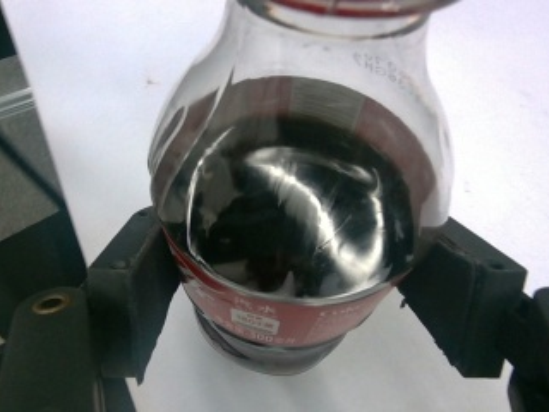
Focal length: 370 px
Input: Which is more close to camera, the spot at pixel column 318, row 199 or the spot at pixel column 501, row 138?
Output: spot at pixel column 318, row 199
Input: Identify the one closer to the camera: the spot at pixel column 179, row 275 or the bottle at column 301, row 213.
Output: bottle at column 301, row 213
Input: what is distance of the spot at pixel column 330, row 309 to the camera
I need it in cm. No need to be exact. Just the number.
Output: 7
Input: Say how far the spot at pixel column 330, row 309 is from the spot at pixel column 318, row 199. I need it in cm. No need to be exact. Just the number.
Output: 2
Input: What is the depth value of the spot at pixel column 366, row 244? I need it in cm. No need to be exact. Just the number.
Output: 7
Input: Tell me the distance from the viewpoint to the spot at pixel column 503, row 339. I need it in cm. No need to be exact. Just the number.
Output: 8
Input: Distance of the spot at pixel column 98, row 302 from the lens? I need it in cm. No need to be exact. Just the number.
Output: 7
Input: Distance of the spot at pixel column 501, row 138 relative to the bottle at column 301, row 213? I need it in cm. No need to be exact. Just the number.
Output: 23
